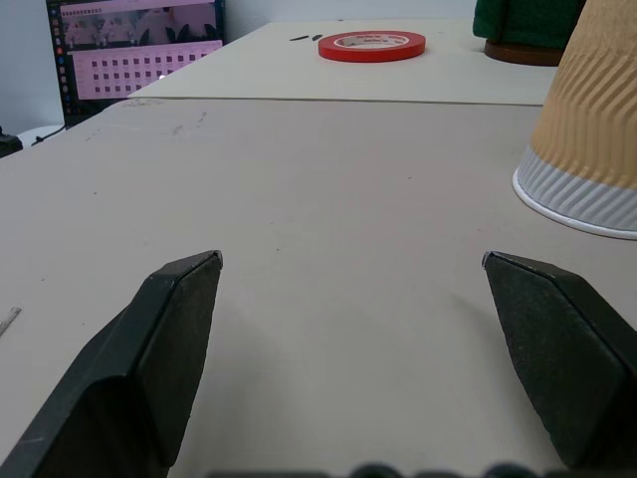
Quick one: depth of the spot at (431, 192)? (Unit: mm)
186
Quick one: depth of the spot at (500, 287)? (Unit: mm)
95
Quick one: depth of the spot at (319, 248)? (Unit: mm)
155
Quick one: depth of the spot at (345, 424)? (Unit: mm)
97
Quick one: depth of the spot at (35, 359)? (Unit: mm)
117
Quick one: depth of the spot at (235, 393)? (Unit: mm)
104
